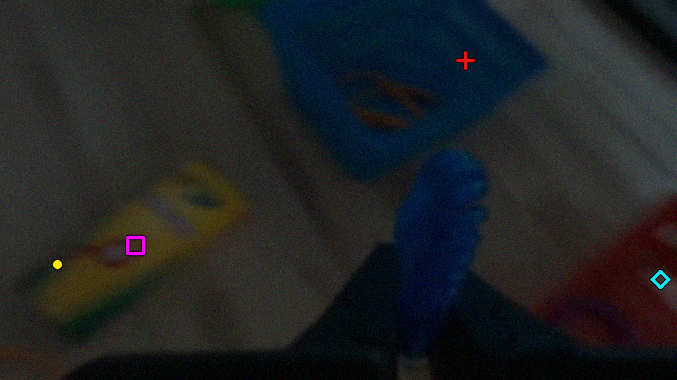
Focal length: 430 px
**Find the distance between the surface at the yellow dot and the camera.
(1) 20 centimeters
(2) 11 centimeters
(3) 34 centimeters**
1

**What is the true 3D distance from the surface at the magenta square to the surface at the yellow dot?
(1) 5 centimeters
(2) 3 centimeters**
2

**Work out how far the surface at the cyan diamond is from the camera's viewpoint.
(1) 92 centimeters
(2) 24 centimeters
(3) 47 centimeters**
2

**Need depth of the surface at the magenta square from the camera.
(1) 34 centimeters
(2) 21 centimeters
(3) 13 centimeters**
2

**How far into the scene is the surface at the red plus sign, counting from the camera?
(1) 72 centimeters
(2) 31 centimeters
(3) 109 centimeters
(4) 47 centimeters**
2

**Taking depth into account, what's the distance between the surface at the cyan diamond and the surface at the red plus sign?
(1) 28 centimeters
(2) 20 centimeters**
2

